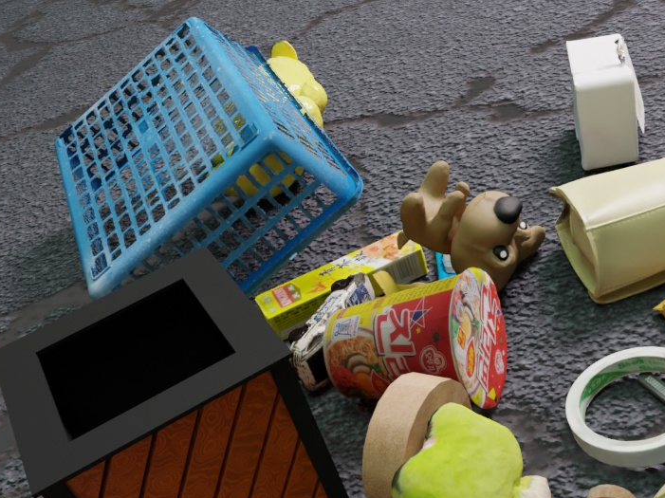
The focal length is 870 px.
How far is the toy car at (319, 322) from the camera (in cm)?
69.3
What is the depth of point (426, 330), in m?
0.580
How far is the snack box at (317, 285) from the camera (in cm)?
75.7
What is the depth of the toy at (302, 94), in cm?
96.8
